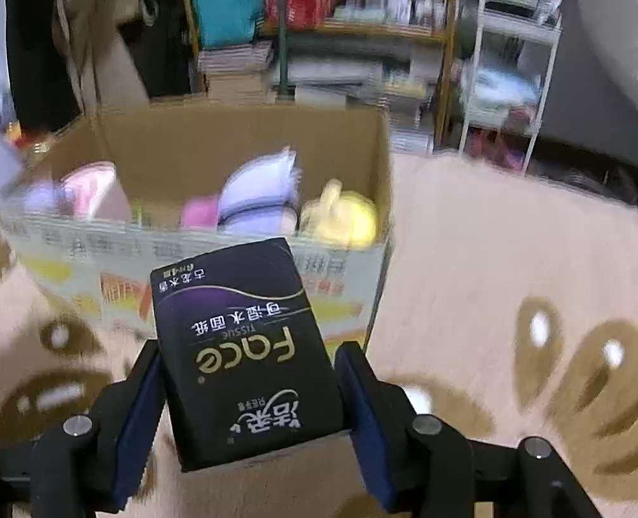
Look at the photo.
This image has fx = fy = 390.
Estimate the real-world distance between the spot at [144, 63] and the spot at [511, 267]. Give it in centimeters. About 108.6 cm, straight-line.
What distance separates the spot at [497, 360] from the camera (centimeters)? Roughly 25.1 cm.
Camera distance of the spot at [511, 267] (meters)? It's roughly 0.310 m from the lens.
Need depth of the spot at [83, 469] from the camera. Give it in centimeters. Roughly 5.9 cm.
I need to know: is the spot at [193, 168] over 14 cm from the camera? yes
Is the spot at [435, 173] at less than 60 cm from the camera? yes
